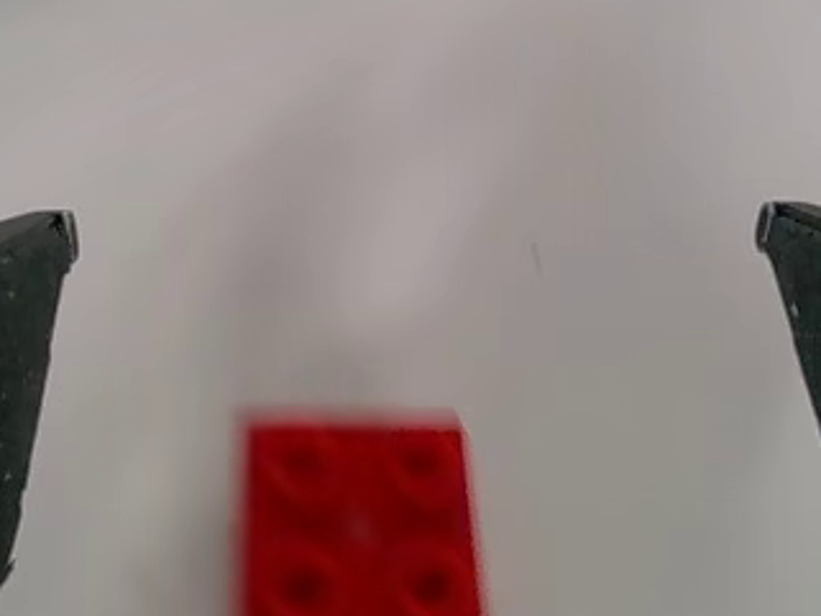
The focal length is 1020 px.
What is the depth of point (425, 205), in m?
0.21
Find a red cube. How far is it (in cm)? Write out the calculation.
Position in the image: (354, 553)
Opposite edges: (234, 564), (479, 564)
Size in the image = 479 - 234 = 245 px
Actual size ≈ 3.1 cm
Depth = focal length · actual size / size in the image = 1020 · 3.1 / 245 = 12.9 cm
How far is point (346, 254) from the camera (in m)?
0.20
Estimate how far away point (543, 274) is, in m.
0.20
